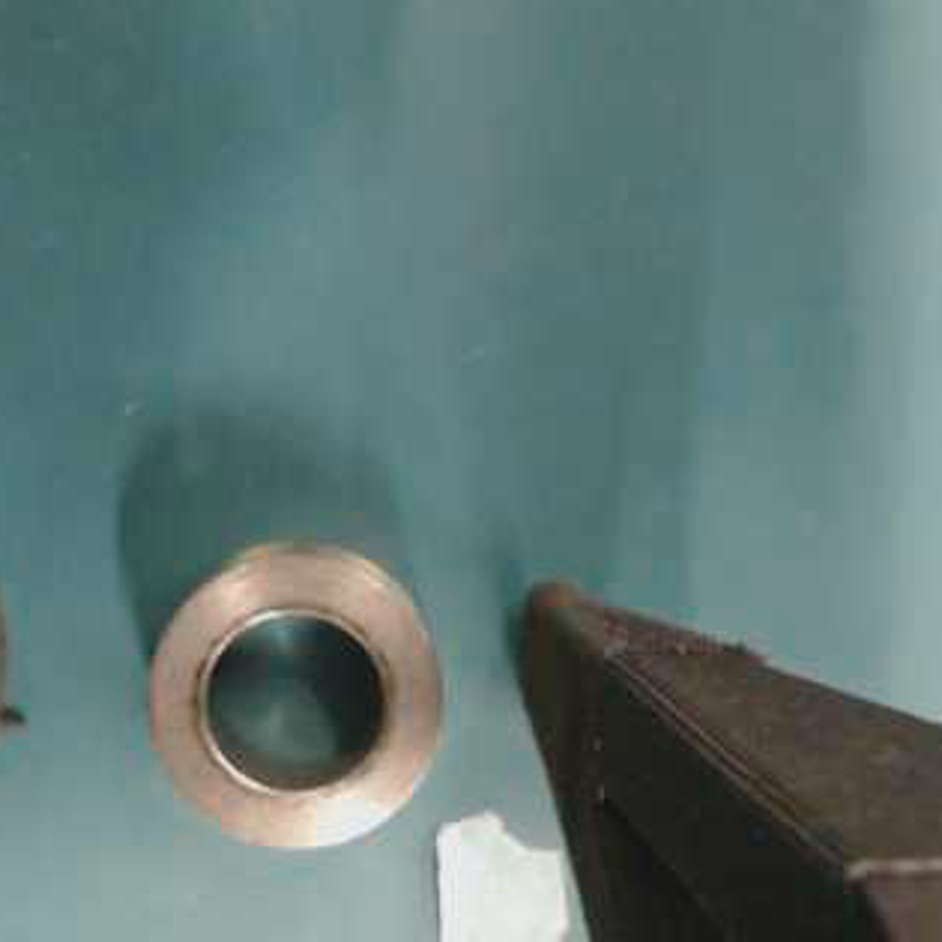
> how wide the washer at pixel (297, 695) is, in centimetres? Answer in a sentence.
The width across the washer at pixel (297, 695) works out to 2 centimetres.
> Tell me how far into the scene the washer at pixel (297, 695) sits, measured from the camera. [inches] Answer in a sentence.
The camera is separated from the washer at pixel (297, 695) by 6 inches.
